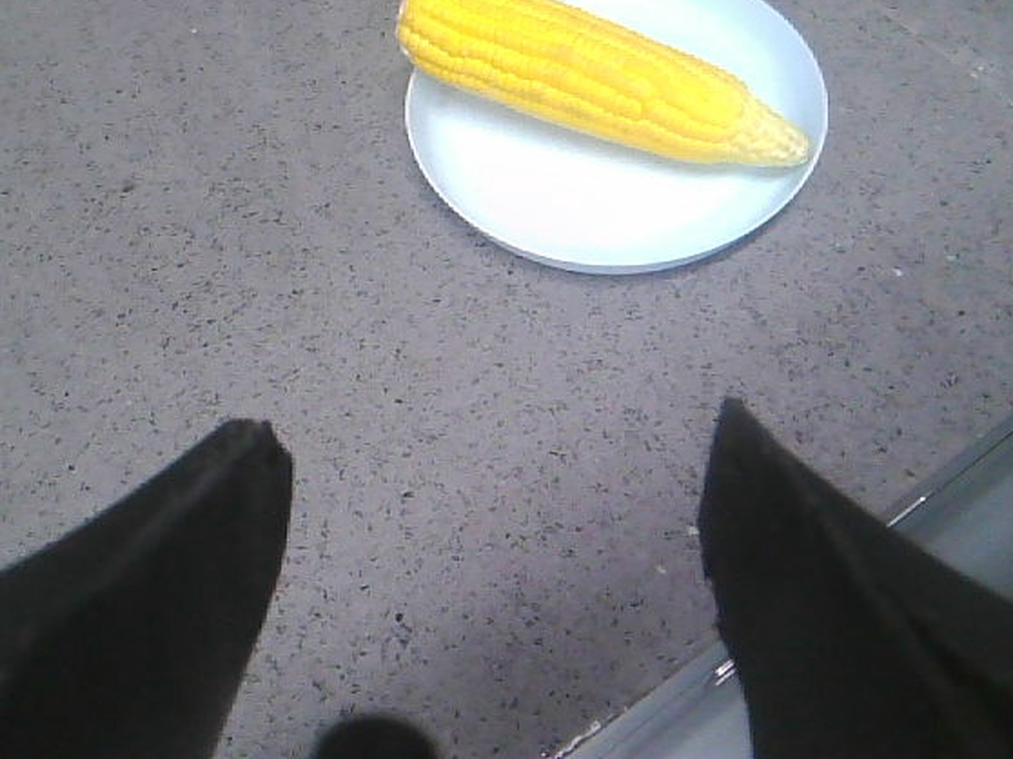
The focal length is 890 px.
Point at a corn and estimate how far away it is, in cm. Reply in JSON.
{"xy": [483, 33], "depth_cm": 36.9}
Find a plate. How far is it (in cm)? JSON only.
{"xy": [580, 204], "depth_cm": 38.1}
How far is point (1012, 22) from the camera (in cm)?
42.8
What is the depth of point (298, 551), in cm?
31.2
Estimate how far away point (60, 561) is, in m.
0.079
